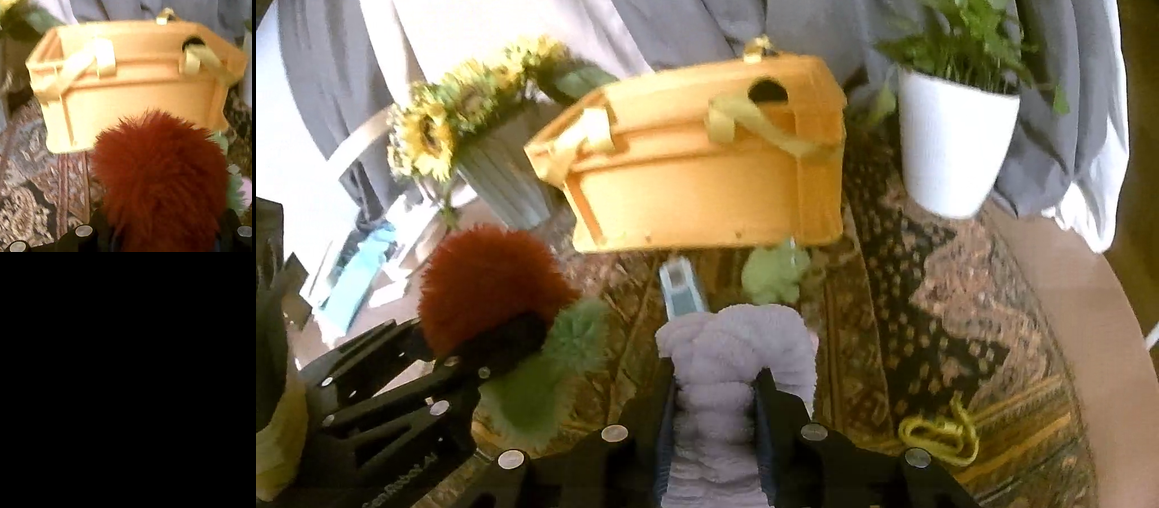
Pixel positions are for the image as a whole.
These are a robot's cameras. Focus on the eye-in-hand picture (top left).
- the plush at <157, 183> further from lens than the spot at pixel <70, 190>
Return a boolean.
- False
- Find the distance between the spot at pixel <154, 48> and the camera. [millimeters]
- I'd say 421 mm.
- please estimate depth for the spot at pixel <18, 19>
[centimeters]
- 34.3 cm or so.
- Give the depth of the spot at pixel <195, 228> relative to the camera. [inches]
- The camera is 3.0 in from the spot at pixel <195, 228>.
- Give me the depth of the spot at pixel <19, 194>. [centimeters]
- The depth is 27.4 cm.
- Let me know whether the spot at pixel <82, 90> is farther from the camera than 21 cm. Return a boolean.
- True
